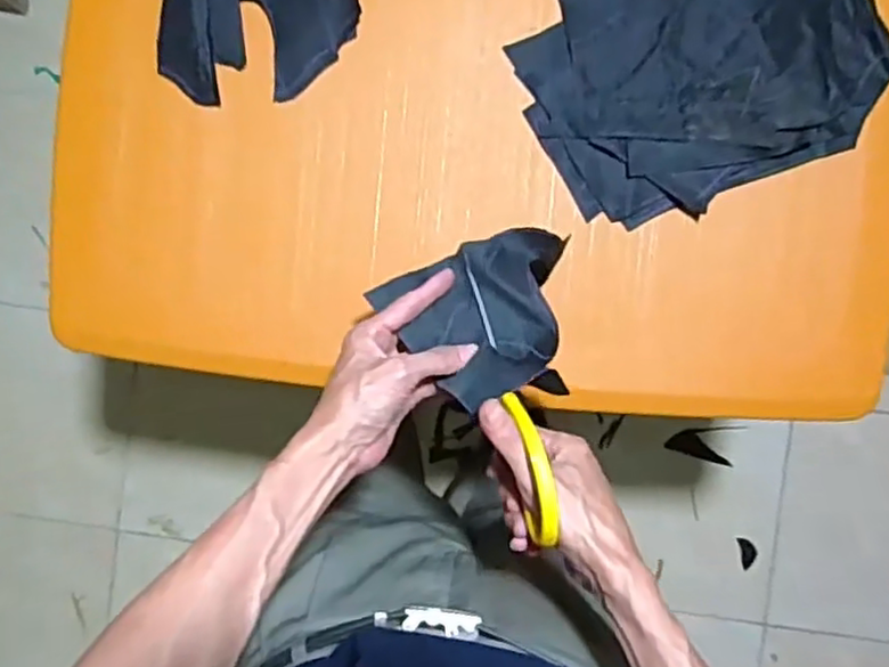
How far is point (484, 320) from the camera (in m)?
0.53
